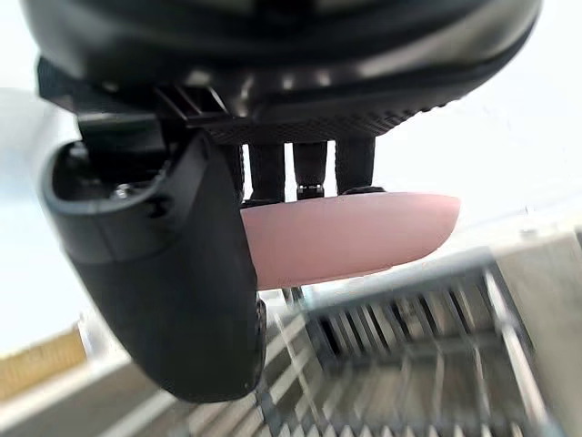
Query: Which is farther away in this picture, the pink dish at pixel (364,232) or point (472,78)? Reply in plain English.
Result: Between the pink dish at pixel (364,232) and point (472,78), the one lying at greater depth is the pink dish at pixel (364,232).
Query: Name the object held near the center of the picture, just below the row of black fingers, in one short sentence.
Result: It is a smooth pink dish or plate seen from its side.
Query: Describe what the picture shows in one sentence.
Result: A black robotic hand grips a pink dish above a blurry rack with slats and bars, against a bright white background.
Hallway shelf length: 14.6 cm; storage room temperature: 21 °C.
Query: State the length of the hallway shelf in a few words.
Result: 14.6 cm
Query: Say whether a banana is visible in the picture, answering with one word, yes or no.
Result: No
